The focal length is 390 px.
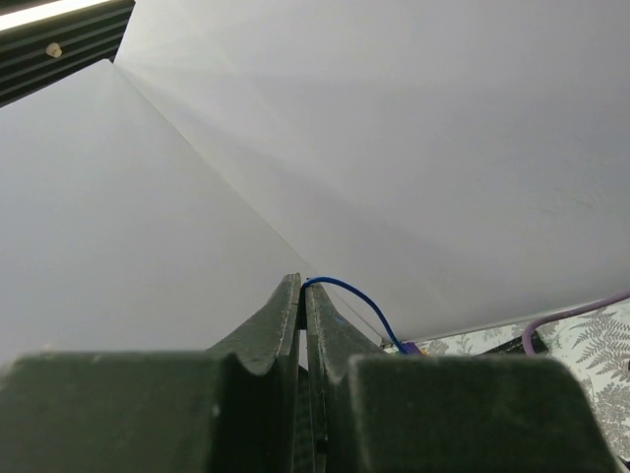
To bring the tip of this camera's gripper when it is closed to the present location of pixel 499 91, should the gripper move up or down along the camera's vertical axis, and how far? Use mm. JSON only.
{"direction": "up", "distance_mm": 240}

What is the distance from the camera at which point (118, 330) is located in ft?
2.222

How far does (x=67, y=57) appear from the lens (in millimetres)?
2688

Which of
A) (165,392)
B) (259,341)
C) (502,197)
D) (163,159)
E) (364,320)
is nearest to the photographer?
(165,392)

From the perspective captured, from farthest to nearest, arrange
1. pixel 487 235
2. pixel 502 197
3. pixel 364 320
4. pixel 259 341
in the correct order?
1. pixel 364 320
2. pixel 487 235
3. pixel 502 197
4. pixel 259 341

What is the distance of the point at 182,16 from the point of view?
692 mm

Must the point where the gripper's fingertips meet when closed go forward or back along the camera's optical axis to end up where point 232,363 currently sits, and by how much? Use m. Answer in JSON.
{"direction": "back", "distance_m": 0.115}

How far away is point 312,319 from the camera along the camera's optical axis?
0.098m

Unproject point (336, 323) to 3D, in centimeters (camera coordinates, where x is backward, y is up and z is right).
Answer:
(-9.6, -2.1, 0.7)

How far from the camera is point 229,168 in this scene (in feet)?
2.940

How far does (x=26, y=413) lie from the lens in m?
0.030

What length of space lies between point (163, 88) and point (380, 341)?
0.834 meters

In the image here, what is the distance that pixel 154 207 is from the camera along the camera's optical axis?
78.9cm

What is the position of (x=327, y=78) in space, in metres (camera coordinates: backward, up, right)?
(-0.662, 0.278, 0.035)

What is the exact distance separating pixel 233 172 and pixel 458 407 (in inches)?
35.62

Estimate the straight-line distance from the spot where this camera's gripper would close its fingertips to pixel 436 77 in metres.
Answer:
0.557

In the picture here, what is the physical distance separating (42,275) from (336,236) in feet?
1.906

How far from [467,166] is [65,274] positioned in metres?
0.715

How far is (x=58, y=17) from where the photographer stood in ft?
7.883

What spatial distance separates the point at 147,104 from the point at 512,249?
82.4 cm

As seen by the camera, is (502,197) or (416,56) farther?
(502,197)

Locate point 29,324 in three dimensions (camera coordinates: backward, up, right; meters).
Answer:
(-0.597, -0.132, -0.436)

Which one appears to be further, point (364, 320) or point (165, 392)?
point (364, 320)

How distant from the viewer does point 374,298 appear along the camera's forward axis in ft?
3.265

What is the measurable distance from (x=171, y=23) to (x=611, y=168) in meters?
0.784

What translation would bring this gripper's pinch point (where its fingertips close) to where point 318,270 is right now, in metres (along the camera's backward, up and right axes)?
(-0.864, -0.061, 0.031)

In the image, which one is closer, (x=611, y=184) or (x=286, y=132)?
(x=611, y=184)
